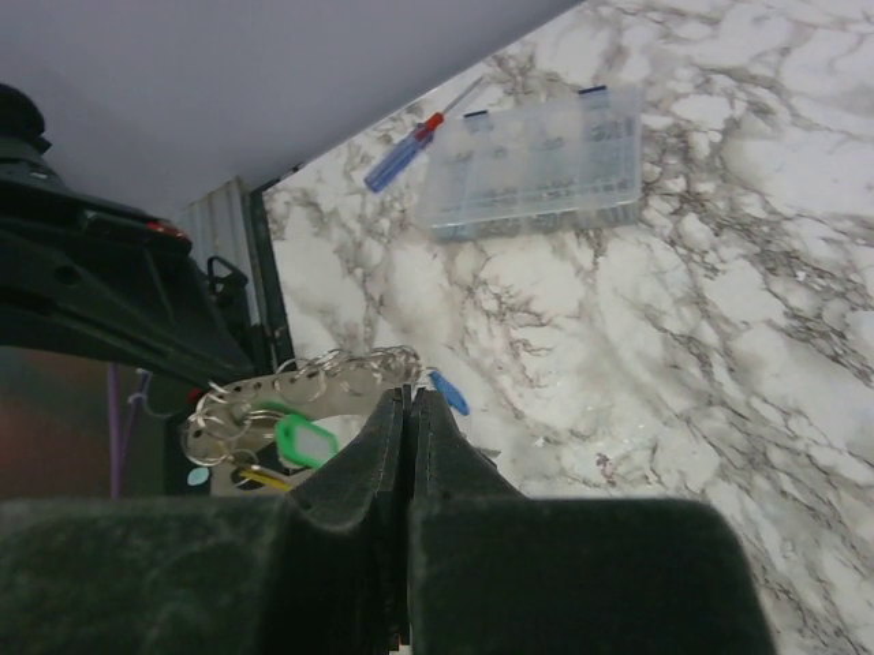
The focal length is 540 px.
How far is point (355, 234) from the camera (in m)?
0.589
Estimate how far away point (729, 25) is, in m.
0.539
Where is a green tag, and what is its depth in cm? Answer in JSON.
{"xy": [307, 444], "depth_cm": 24.9}
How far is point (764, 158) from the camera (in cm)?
44.3
